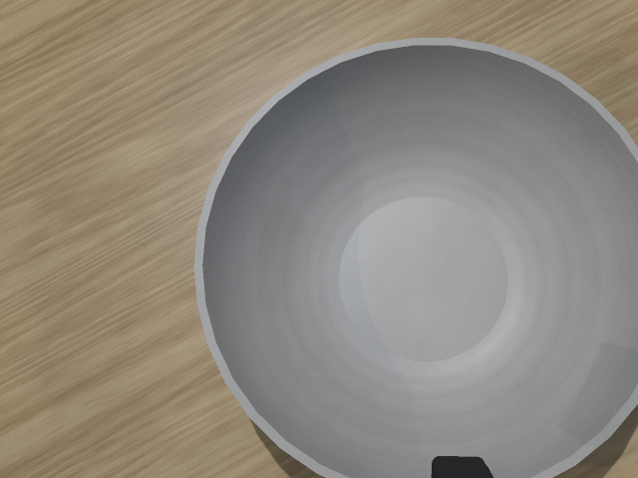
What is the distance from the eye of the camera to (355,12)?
326 mm

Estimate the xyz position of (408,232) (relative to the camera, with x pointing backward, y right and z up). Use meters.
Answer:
(-0.295, 0.036, 0.003)

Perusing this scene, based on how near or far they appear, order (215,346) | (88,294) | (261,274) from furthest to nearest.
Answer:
(88,294) > (261,274) > (215,346)

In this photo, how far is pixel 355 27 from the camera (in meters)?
0.32

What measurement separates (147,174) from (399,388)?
0.14 metres

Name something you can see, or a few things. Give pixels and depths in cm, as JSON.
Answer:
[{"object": "bowl", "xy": [436, 264], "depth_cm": 29.1}]

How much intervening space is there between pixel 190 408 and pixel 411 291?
0.10 m

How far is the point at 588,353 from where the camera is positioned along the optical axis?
10.23 inches

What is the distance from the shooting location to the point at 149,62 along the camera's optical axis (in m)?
0.33

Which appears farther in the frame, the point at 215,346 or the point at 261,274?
the point at 261,274

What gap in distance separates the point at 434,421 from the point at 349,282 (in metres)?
0.06

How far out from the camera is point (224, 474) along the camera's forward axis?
28.3 centimetres

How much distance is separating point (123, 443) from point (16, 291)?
7.9cm

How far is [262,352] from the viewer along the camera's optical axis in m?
0.27

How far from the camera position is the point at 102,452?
0.949 ft

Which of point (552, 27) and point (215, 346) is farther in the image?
point (552, 27)

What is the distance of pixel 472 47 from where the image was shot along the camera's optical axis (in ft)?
0.87

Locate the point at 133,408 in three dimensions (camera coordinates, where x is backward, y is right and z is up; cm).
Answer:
(-29.2, -7.4, -6.7)
